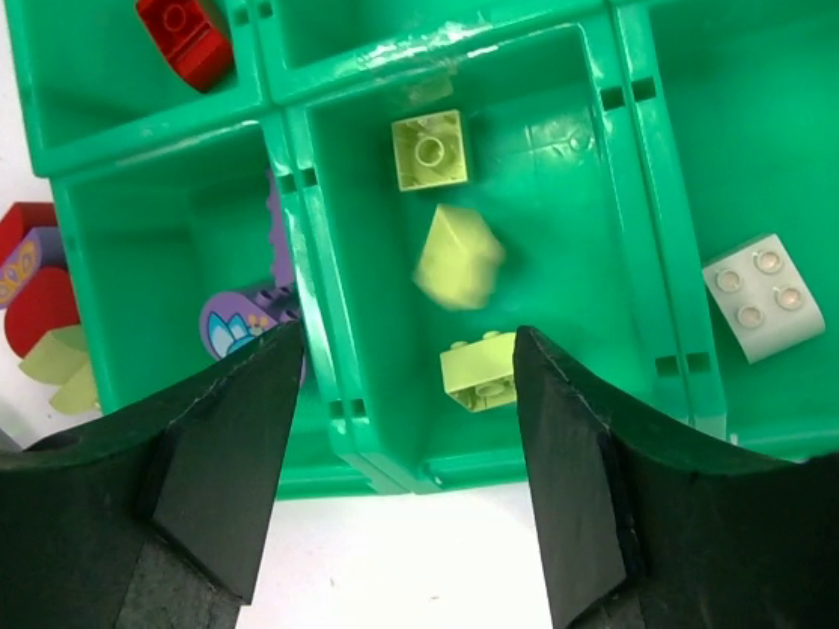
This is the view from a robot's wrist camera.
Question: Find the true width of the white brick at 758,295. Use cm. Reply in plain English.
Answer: The white brick at 758,295 has a width of 3.2cm.

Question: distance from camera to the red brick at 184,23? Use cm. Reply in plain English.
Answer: The red brick at 184,23 has a depth from the camera of 29.0cm.

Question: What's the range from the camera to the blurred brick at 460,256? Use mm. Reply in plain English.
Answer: The camera is separated from the blurred brick at 460,256 by 248mm.

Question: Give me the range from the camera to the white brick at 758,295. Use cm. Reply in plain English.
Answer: The white brick at 758,295 has a depth from the camera of 23.2cm.

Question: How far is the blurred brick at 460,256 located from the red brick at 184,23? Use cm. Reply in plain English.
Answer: From the blurred brick at 460,256 to the red brick at 184,23 it is 18.2cm.

